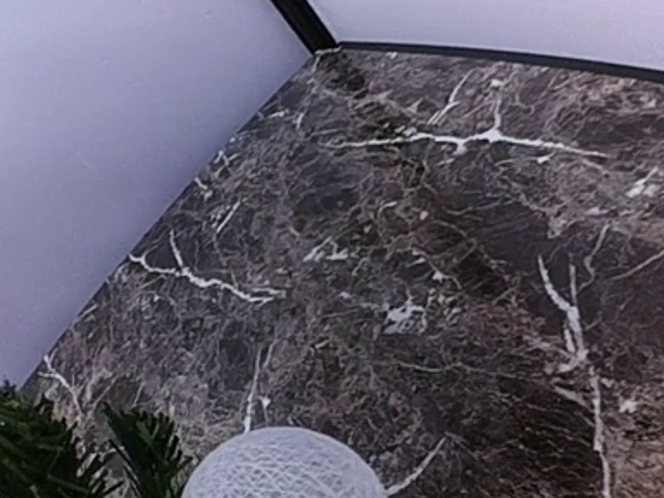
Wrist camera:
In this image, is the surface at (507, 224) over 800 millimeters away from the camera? No.
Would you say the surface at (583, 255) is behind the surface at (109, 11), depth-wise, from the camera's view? No.
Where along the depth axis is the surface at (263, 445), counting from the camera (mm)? About 124 millimeters.
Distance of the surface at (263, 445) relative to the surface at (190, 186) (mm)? About 590 millimeters.
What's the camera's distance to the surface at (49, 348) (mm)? About 690 millimeters.
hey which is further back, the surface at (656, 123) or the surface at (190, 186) The surface at (190, 186).
